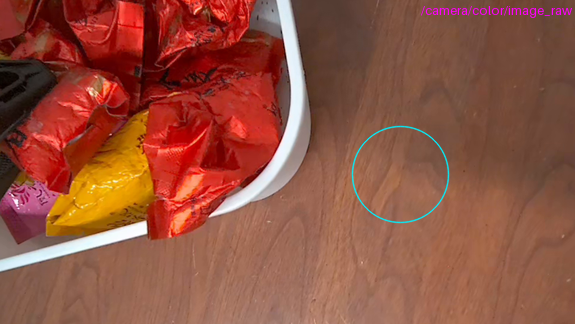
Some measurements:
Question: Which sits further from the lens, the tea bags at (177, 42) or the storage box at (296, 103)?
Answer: The tea bags.

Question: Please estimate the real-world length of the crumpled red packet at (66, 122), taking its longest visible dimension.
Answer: 6.0 centimeters.

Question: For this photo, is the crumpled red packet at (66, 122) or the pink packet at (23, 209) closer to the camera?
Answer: The crumpled red packet.

